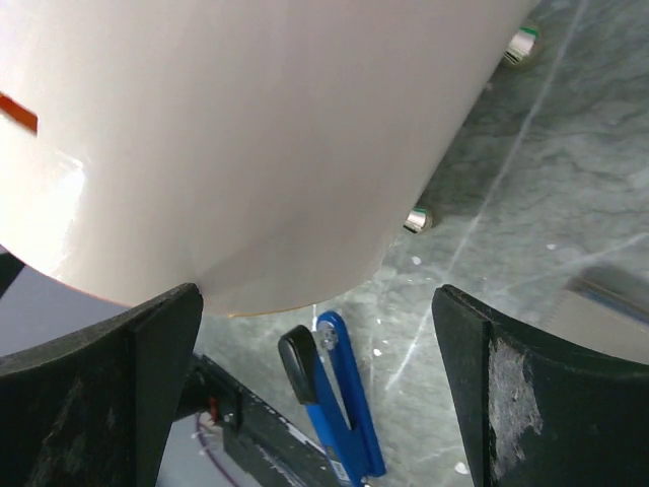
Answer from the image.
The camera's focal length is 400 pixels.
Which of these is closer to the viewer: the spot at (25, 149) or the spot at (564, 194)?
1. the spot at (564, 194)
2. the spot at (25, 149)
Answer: 2
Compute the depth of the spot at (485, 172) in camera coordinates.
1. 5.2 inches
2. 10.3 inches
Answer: 2
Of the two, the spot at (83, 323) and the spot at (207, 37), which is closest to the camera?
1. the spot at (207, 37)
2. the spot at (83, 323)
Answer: 1
